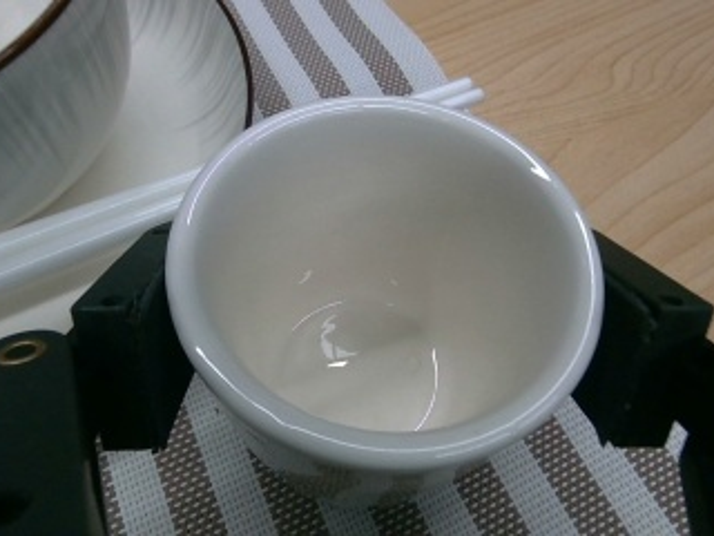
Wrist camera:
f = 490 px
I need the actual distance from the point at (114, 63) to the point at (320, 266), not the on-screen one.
7.0 centimetres
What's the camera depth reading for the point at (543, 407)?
6.8 centimetres
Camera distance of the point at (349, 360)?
12.0 centimetres
